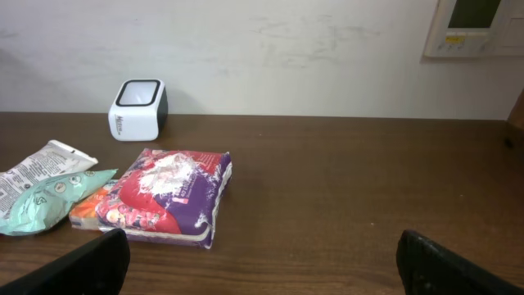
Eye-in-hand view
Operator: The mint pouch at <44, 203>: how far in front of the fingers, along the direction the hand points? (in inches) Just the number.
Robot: 6.4
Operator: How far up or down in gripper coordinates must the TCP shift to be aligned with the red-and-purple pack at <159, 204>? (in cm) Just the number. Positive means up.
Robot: -9.7
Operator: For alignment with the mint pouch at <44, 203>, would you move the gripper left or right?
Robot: left
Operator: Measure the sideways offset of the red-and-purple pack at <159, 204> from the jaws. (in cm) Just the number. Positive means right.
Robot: -10.5
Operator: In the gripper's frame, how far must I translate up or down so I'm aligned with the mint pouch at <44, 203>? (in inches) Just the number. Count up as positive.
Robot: -4.2
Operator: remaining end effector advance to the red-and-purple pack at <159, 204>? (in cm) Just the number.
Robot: 15.2
